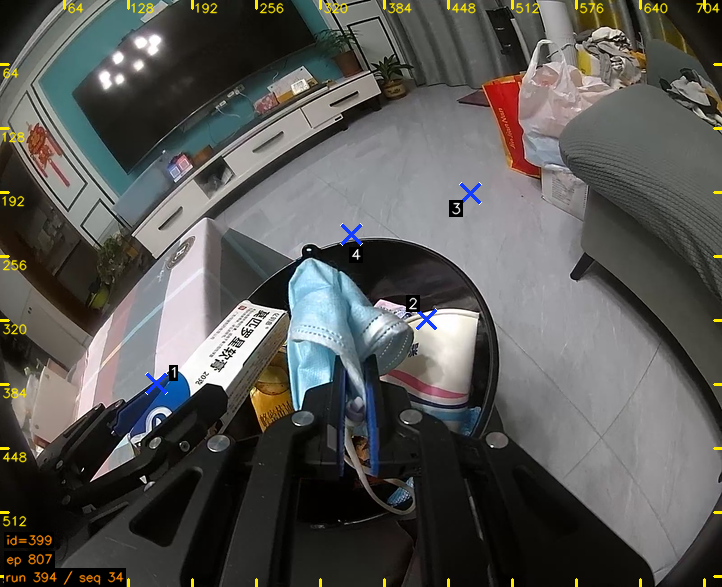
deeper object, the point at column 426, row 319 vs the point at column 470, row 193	the point at column 470, row 193
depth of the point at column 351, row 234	96.9cm
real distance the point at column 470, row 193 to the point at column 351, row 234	44.3cm
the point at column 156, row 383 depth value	13.0cm
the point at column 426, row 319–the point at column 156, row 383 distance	17.4cm
